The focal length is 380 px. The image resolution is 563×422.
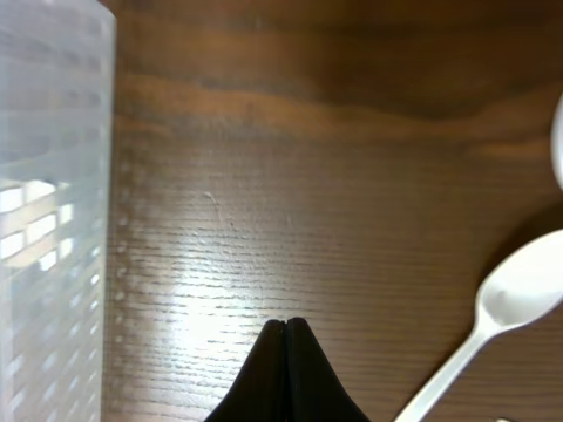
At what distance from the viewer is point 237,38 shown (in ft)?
0.544

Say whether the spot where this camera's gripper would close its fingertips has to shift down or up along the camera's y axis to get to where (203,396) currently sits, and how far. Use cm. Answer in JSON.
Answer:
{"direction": "down", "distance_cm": 7.1}

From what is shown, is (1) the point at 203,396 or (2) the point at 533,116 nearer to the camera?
(2) the point at 533,116

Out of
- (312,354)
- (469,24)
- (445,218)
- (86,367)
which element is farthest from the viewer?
(86,367)

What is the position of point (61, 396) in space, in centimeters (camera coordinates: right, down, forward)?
(-12.3, 10.4, 21.1)

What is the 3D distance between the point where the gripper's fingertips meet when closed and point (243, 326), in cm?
11.3

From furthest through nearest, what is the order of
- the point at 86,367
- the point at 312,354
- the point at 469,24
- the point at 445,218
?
the point at 86,367, the point at 445,218, the point at 469,24, the point at 312,354

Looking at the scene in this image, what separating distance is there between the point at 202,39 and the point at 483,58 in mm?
125

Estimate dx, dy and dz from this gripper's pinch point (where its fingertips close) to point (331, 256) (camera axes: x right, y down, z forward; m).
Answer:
(0.026, -0.012, 0.098)

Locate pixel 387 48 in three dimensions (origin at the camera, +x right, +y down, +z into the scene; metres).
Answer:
(0.047, -0.072, 0.167)

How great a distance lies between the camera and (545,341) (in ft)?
0.677

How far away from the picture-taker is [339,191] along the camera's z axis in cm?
18.4

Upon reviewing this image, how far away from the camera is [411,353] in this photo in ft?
0.681

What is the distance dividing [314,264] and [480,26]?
0.132 m

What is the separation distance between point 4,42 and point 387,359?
24.1cm

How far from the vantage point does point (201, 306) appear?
200mm

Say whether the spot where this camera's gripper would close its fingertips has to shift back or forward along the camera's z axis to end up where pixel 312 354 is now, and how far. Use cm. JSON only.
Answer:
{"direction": "back", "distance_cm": 2.3}

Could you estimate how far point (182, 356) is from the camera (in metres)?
0.208

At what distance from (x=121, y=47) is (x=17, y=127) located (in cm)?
6.2

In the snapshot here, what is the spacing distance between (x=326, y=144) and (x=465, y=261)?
0.307 feet

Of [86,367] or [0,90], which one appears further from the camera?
[86,367]

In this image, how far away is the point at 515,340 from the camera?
0.206 m

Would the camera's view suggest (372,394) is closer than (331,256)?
No

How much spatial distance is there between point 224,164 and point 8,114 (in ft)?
0.330

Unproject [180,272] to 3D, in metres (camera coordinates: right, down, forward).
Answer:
(-0.052, 0.031, 0.195)

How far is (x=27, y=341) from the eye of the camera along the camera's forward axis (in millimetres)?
201

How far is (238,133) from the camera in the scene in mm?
177
